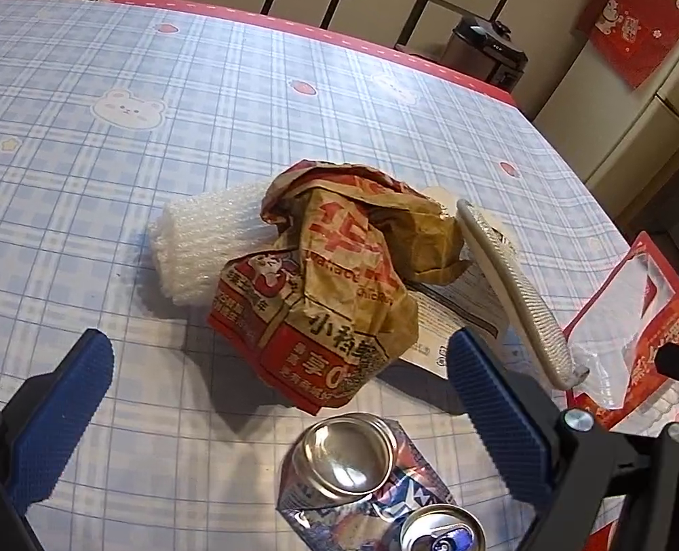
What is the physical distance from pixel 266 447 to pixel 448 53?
1.376m

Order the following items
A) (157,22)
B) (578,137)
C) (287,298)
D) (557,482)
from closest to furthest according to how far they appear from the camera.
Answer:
(557,482) < (287,298) < (157,22) < (578,137)

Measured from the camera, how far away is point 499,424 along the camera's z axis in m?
0.086

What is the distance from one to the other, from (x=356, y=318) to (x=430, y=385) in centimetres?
11.4

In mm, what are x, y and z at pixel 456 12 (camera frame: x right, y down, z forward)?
(488, -978, 1329)

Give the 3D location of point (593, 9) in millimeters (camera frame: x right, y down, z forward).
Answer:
(1183, -1088, 1311)

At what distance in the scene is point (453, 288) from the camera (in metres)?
0.287

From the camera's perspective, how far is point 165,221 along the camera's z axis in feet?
0.703

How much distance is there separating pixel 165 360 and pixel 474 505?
8.47 inches

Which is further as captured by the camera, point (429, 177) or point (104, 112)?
point (429, 177)

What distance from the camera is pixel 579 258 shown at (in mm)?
438

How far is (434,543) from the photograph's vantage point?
0.187m

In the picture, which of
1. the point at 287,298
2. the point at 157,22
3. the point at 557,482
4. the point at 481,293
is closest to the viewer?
the point at 557,482

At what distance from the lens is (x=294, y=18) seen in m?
1.228

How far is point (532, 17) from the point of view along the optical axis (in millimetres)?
1400

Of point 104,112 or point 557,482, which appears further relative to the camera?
point 104,112

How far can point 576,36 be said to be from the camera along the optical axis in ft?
4.967

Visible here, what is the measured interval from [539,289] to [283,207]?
285mm

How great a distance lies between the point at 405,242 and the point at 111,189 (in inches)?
7.98

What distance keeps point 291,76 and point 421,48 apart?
50.19 inches

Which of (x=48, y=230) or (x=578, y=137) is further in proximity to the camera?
(x=578, y=137)

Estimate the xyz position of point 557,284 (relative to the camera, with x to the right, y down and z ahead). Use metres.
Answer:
(0.228, 0.017, 0.394)

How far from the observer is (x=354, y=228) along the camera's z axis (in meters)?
0.199
